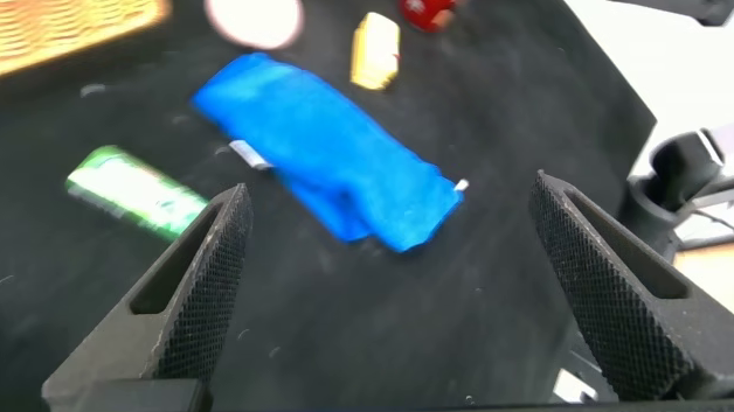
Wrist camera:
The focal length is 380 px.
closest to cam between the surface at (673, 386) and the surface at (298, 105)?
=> surface at (673, 386)
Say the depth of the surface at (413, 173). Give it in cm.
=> 28.7
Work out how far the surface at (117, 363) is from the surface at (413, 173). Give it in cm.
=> 24.2
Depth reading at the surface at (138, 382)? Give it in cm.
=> 6.1
